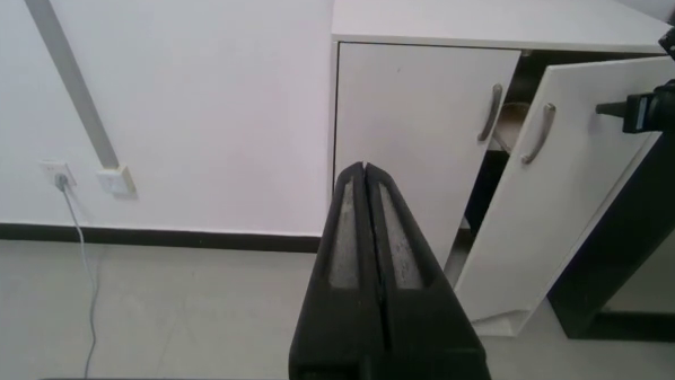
What depth would a depth sensor at the camera report for the surface at (493,86)?
464 mm

How far is the surface at (224,179) from where the picture was taken?
889 mm

Distance, the surface at (493,86) to the surface at (132,191)?
851 mm

